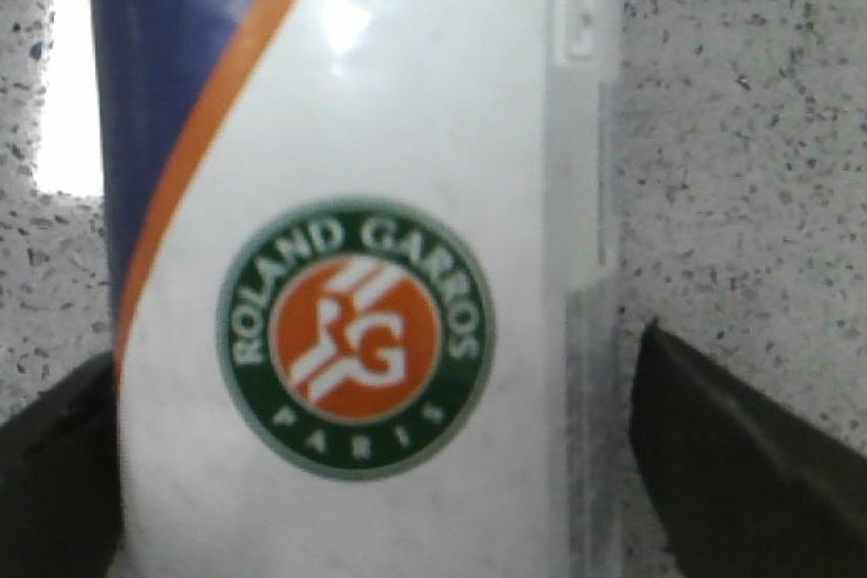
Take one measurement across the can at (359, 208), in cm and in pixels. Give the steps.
Actual size ≈ 5.6 cm
Endpoints: (106, 209), (603, 208)
Size in pixels = √((603 − 106)² + (209 − 208)²) = 497 px
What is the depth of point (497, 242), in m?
0.078
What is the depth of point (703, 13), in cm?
16.1
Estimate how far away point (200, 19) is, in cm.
7.6
